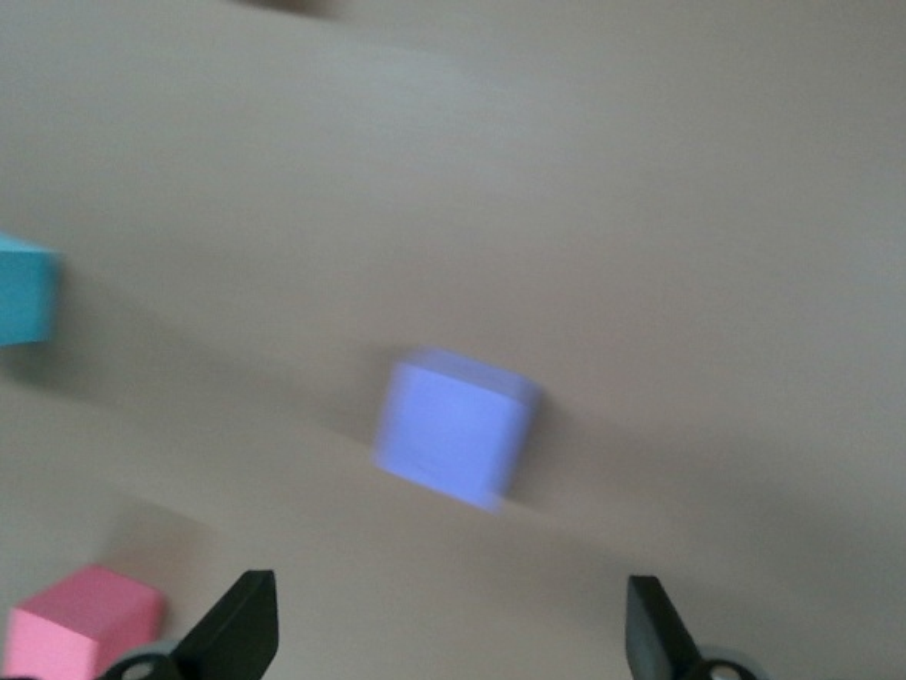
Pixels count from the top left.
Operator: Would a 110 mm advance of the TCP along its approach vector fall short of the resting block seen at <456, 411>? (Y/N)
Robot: Y
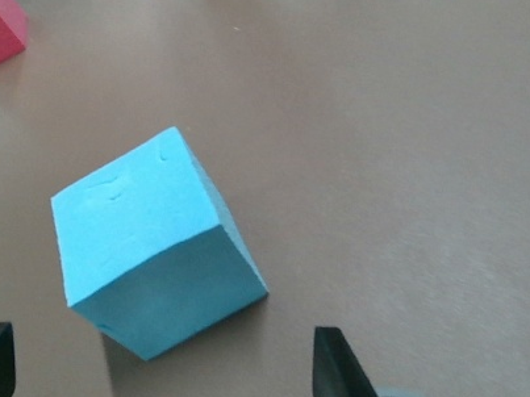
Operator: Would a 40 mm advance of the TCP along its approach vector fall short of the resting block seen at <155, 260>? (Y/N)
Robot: N
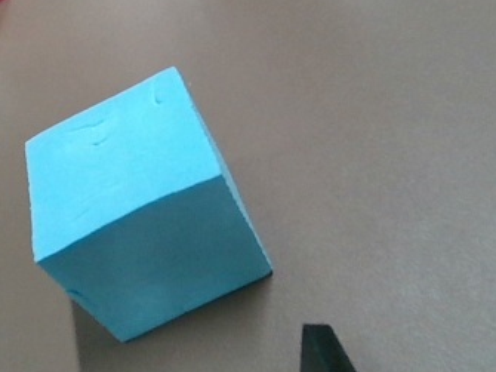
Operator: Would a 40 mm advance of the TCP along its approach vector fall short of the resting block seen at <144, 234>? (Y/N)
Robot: N
